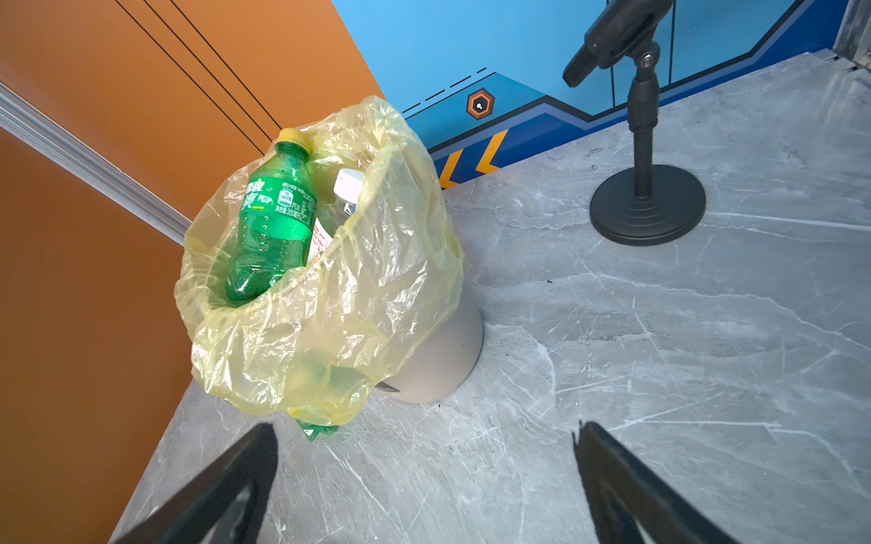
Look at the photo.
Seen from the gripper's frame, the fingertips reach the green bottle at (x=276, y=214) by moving 12.2 cm left, 0.6 cm up and 18.9 cm forward.
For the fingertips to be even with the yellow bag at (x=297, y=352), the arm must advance 8.0 cm.
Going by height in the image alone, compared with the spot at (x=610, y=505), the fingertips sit higher.
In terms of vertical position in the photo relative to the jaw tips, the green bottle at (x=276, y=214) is further up.
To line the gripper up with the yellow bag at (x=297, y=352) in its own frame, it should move 7.4 cm left and 3.9 cm down.
